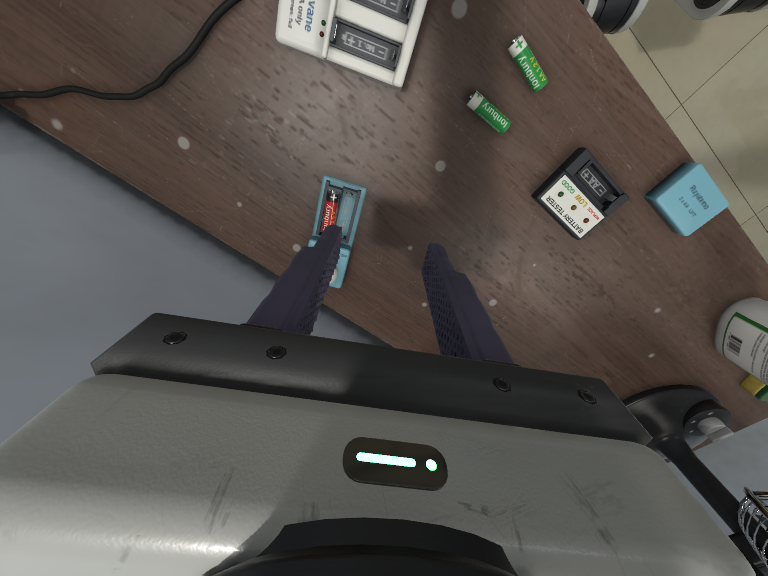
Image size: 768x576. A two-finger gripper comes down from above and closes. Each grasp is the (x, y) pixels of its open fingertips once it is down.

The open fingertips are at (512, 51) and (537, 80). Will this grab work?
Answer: No

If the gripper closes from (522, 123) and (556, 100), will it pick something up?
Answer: No

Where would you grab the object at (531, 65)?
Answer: [[509, 81], [541, 49]]

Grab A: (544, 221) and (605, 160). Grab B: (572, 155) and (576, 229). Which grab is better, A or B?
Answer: A

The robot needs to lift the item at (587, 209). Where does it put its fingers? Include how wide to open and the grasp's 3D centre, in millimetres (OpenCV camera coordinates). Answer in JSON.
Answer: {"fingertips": [[539, 220], [613, 166]], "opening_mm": 90, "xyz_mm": [222, -109, 336]}

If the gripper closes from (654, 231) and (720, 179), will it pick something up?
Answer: Yes

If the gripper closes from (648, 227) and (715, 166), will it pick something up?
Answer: Yes

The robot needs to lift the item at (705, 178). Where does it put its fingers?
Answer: [[651, 223], [713, 173]]

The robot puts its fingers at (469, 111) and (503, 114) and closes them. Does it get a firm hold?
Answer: No

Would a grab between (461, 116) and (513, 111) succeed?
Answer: No

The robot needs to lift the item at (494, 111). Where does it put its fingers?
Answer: [[474, 129], [499, 95]]

